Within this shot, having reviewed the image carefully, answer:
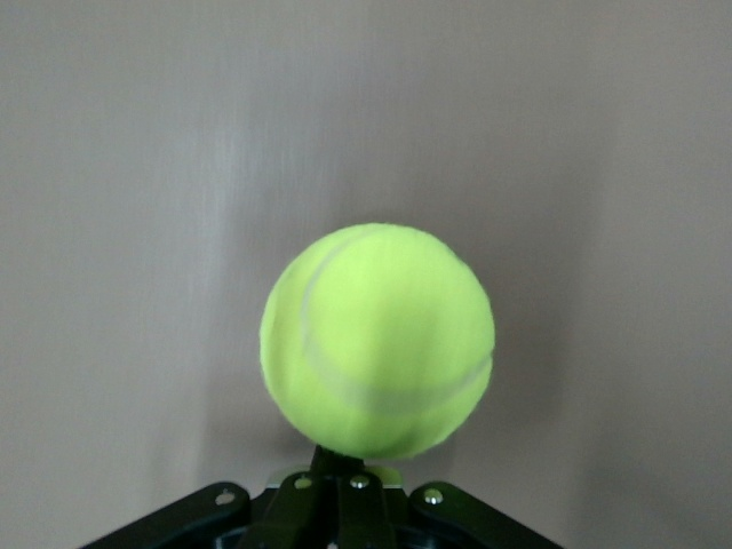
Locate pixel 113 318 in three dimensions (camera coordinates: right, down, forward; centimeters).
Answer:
(-8.6, 1.3, 14.9)

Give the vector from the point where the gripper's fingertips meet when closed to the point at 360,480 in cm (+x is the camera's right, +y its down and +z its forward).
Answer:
(0.8, -0.9, -4.7)

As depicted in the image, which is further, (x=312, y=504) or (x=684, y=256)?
(x=684, y=256)

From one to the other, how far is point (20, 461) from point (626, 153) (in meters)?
0.236

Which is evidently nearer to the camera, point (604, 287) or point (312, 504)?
point (312, 504)

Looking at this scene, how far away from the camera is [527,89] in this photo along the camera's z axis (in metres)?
0.153

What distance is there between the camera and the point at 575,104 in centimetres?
15.5

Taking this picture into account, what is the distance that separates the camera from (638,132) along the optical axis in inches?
6.17

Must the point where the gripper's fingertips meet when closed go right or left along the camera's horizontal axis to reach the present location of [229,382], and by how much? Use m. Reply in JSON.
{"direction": "left", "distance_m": 0.038}

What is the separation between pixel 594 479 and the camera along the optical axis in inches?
6.44

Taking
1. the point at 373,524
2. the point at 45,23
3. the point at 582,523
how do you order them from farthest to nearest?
1. the point at 582,523
2. the point at 45,23
3. the point at 373,524

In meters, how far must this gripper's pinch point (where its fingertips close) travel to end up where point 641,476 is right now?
0.113

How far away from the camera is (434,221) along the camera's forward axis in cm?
15.4

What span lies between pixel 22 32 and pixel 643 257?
22.3 cm

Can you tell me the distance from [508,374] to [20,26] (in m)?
0.199

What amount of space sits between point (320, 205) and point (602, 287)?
0.105 meters

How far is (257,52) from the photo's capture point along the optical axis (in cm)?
14.7

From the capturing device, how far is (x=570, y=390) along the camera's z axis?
0.528ft

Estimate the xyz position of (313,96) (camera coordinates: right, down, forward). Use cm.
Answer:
(-1.9, -6.2, 14.9)

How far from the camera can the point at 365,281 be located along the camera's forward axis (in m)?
0.111

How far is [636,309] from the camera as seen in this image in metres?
0.161

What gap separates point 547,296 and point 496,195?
0.041 meters

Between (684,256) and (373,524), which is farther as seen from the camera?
(684,256)

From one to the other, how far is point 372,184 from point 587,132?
0.079 meters

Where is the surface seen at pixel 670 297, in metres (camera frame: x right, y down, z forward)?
(0.110, 0.007, 0.161)

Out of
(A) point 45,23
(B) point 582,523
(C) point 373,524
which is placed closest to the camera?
(C) point 373,524

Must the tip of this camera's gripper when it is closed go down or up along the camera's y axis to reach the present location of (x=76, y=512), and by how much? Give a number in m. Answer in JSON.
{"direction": "down", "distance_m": 0.018}
